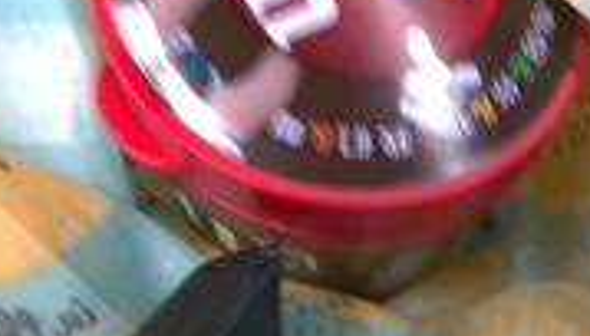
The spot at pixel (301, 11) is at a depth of 9.9 cm.
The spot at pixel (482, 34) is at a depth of 9.7 cm.
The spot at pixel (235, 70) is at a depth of 9.8 cm.
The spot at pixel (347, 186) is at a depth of 9.3 cm.
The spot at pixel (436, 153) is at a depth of 9.3 cm.
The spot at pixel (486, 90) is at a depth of 9.5 cm.
